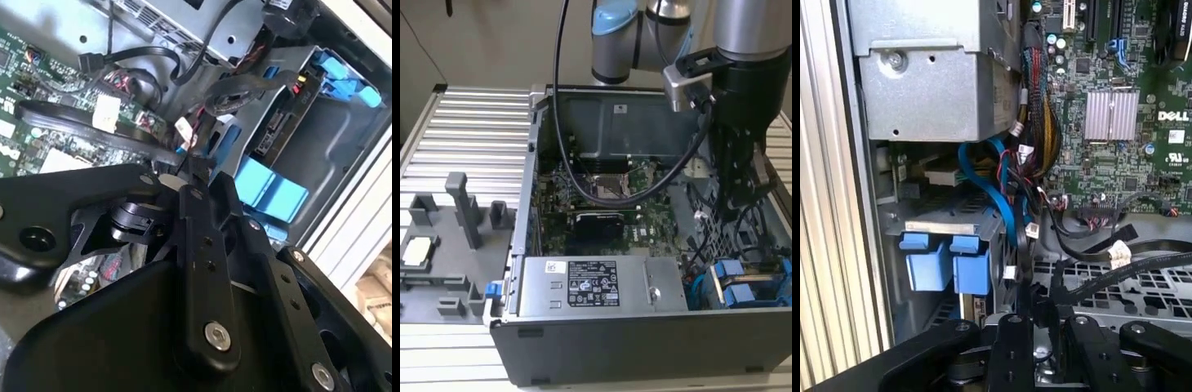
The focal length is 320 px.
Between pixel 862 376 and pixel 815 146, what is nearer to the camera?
pixel 862 376

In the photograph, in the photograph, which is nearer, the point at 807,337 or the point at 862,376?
the point at 862,376

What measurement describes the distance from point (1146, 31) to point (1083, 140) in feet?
0.334

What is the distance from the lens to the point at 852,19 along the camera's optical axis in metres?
0.163

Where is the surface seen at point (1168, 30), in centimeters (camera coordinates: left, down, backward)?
(-11.7, -11.2, -21.2)

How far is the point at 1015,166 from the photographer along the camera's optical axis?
0.247 m

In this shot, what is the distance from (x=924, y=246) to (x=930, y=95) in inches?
3.43

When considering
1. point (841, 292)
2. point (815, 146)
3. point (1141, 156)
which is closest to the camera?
point (1141, 156)

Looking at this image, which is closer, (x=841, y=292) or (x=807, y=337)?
(x=841, y=292)

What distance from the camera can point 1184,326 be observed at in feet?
0.785

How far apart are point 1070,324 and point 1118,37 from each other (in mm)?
243

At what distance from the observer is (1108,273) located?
187 mm

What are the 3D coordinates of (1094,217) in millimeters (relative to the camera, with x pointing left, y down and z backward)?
(-96, 21, -309)

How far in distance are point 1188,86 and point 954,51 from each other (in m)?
0.215

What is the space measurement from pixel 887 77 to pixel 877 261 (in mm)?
106

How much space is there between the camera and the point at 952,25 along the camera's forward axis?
0.155 m

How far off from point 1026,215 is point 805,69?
0.949 feet

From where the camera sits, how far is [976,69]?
16.0 centimetres

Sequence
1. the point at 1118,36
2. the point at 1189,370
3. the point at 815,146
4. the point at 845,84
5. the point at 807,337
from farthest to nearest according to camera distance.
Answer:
the point at 807,337
the point at 815,146
the point at 1118,36
the point at 845,84
the point at 1189,370

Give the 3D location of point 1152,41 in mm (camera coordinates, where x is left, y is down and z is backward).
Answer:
(-132, -129, -262)

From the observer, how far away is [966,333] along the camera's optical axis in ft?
0.338

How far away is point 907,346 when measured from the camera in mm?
97

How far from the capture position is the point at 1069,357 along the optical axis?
9.8 cm
